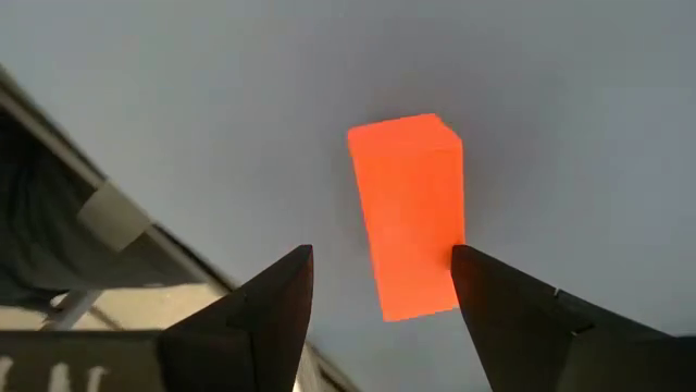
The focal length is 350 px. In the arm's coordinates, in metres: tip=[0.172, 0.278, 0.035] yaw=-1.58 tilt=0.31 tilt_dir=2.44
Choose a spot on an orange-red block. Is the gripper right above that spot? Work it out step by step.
Orange-red block: pixel (410, 212)
Spot straight below the gripper: (383, 257)
Gap right in the picture ≈ 0.007 m
Gap up in the picture ≈ 0.016 m
Picture right, in the arm's axes = (cos(yaw), sin(yaw)) = (cos(-1.58), sin(-1.58)) = (-0.009, -1.000)
Picture up, in the arm's axes = (-sin(yaw), cos(yaw)) = (1.000, -0.009)
Move = gap right × picture right + gap up × picture up = 0.007 × (-0.009, -1.000) + 0.016 × (1.000, -0.009) = (0.016, -0.007) m
Target = tip + move = (0.172, 0.278) + (0.016, -0.007) = (0.188, 0.271) m
Length of the move = √(0.016² + (-0.007)²) = 0.017 m
Lined up (within 0.02 m)? 0.017 < 0.02, so yes
